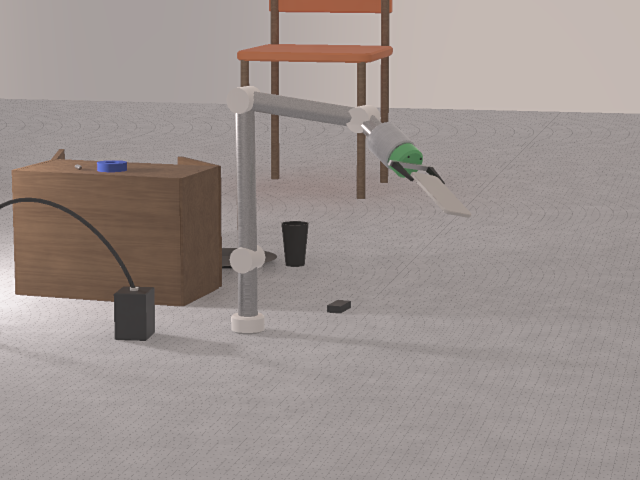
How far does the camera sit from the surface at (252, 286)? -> Relative to the camera, the surface at (252, 286) sits at a depth of 3.66 m.
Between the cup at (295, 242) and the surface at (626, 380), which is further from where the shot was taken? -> When the surface at (626, 380) and the cup at (295, 242) are compared by camera distance, the farther is the cup at (295, 242).
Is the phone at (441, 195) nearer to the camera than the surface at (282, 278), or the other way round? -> Comparing how far the surface at (282, 278) and the phone at (441, 195) are from the camera, the nearer is the phone at (441, 195).
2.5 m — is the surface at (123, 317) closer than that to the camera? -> No
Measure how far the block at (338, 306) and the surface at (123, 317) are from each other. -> In the real scene, the block at (338, 306) and the surface at (123, 317) are separated by 0.52 m, point to point.
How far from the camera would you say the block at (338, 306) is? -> The camera sees the block at (338, 306) at a depth of 3.86 m.
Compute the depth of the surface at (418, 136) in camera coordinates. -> The scene depth at the surface at (418, 136) is 7.29 m.
